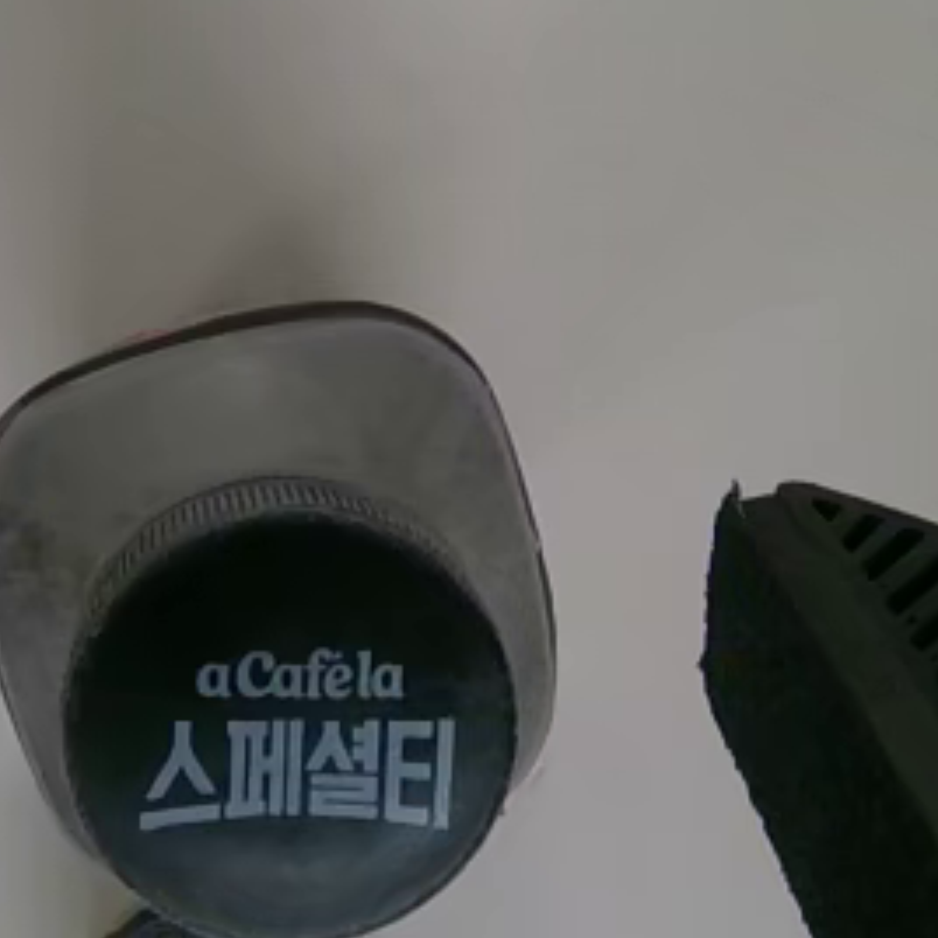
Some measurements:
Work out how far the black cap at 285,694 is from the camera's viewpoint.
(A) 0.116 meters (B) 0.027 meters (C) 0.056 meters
(A)
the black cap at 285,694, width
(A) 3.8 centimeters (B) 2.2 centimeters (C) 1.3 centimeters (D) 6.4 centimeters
(A)
